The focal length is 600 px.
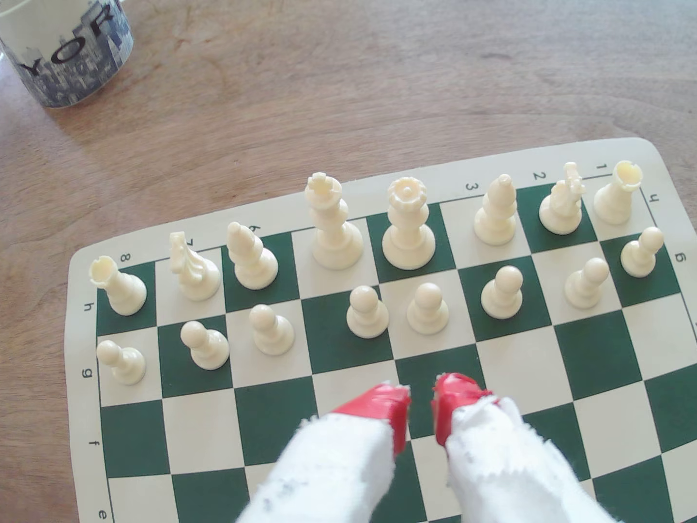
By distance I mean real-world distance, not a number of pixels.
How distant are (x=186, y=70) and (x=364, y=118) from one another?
0.13m

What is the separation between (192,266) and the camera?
0.27m

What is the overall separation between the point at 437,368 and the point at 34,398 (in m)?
0.21

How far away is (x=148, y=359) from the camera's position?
0.27 metres

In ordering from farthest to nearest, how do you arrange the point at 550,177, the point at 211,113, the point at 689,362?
1. the point at 211,113
2. the point at 550,177
3. the point at 689,362

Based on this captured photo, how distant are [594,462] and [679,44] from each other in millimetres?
294

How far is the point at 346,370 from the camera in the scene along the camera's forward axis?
0.26 metres

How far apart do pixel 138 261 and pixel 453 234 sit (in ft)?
0.53

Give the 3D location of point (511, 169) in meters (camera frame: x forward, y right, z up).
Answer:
(0.299, 0.084, 0.048)

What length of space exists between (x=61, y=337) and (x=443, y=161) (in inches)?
8.90

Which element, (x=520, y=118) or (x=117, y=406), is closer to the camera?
(x=117, y=406)

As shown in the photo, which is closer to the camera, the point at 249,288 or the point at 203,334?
the point at 203,334

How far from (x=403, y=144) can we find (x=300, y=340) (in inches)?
4.67

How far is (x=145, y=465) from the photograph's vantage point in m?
0.25

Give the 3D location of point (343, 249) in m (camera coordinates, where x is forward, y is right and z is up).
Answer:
(0.275, -0.002, 0.006)

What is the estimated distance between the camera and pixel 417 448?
24.2 centimetres

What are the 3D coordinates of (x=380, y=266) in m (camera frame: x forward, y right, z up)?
(0.282, 0.015, -0.002)

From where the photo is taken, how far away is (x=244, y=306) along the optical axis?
0.28 metres

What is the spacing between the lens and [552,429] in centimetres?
23.9

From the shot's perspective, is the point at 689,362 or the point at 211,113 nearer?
the point at 689,362

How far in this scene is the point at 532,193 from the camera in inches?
11.45

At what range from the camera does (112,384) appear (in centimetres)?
27.0

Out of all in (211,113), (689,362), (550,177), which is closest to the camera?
(689,362)
